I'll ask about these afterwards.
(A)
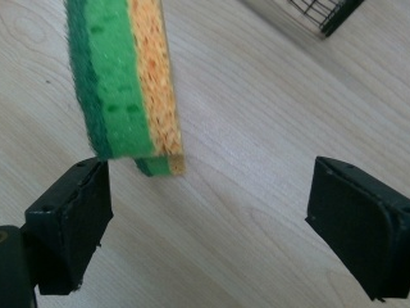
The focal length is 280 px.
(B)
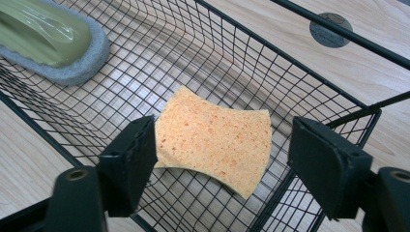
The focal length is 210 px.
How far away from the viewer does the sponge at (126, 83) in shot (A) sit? I'd estimate 7.3cm.
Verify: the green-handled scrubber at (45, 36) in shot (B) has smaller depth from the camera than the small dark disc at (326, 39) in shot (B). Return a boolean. true
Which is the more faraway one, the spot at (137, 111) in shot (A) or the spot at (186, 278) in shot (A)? The spot at (186, 278) in shot (A) is the more distant one.
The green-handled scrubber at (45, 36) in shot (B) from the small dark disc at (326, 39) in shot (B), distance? It comes to 29.2cm.
